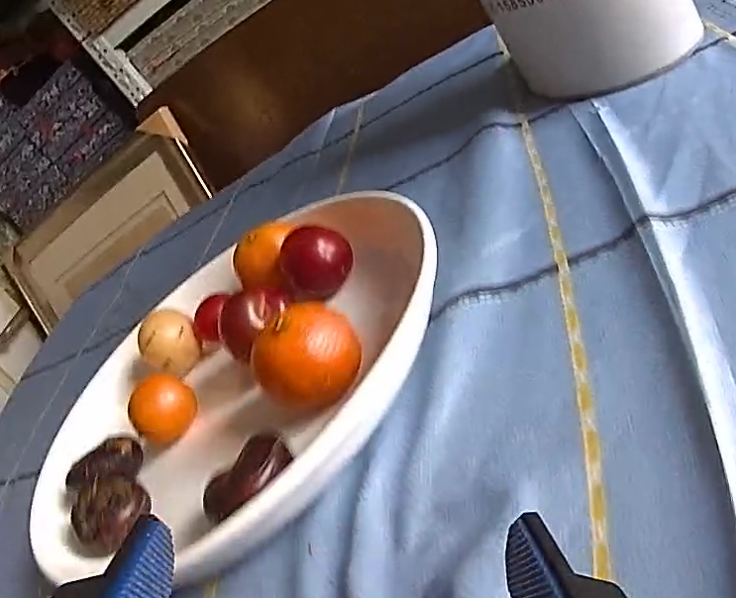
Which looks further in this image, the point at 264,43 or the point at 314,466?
the point at 264,43

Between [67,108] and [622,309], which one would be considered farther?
[67,108]

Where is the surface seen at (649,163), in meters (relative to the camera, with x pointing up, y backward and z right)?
(0.068, -0.269, 0.135)

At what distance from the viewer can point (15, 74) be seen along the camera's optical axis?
1378 millimetres

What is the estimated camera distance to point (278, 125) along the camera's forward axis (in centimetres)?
122.6

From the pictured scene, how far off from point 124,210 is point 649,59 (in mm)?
1216

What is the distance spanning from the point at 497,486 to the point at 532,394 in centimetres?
3.8

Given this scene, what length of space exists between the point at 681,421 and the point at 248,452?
148mm

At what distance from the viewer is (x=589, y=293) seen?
0.229 m

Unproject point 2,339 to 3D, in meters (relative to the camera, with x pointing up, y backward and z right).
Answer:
(-0.085, -1.416, -0.971)

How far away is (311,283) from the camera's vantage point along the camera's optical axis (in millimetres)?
317

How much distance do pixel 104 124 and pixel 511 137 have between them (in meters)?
1.263

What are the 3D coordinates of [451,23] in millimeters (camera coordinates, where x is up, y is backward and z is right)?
(531, -1079, 161)

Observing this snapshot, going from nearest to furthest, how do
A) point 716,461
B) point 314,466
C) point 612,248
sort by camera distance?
point 716,461
point 314,466
point 612,248

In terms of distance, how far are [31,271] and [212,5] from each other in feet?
2.685

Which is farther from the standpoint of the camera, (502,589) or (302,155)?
(302,155)

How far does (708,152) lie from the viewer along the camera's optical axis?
0.248 meters

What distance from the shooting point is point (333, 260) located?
1.035 feet

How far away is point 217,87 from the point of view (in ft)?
3.949

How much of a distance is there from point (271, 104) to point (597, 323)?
1.109m

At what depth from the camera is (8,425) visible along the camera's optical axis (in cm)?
54.8

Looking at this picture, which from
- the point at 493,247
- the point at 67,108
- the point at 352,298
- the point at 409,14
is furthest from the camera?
the point at 67,108

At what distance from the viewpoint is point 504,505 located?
0.178 meters
